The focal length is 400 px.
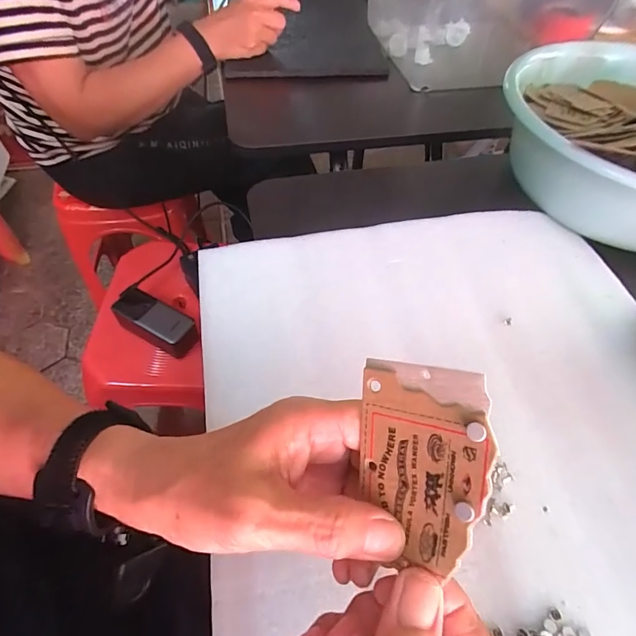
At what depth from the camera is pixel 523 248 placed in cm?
38.0

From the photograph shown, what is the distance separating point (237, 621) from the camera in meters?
0.221

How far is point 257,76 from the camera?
60.6 centimetres

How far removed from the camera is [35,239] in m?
1.442

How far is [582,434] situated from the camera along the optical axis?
0.292 m

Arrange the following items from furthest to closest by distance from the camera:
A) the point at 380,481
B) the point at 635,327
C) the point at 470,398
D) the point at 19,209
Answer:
the point at 19,209, the point at 635,327, the point at 380,481, the point at 470,398

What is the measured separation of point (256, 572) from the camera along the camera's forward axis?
0.230 m

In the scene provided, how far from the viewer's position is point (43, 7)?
51.8 cm

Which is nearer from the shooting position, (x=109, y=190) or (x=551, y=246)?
(x=551, y=246)

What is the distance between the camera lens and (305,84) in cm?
61.3

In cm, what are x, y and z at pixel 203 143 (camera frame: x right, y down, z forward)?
(-22.5, -34.4, 78.5)

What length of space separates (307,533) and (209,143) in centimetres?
79.0

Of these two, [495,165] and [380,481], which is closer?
[380,481]

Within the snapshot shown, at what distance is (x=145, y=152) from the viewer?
0.777 meters

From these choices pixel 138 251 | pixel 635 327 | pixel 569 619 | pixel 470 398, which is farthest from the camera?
pixel 138 251

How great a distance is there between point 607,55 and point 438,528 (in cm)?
58.2

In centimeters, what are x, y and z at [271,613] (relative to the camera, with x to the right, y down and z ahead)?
(-2.6, 16.3, 22.2)

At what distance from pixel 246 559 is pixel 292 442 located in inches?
4.28

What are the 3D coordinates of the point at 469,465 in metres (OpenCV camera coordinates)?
(0.057, 0.056, 0.153)

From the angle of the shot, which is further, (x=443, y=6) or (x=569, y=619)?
(x=443, y=6)

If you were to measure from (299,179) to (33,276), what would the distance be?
3.982ft

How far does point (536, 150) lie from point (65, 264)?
1433 millimetres

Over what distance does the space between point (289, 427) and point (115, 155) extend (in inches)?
31.15
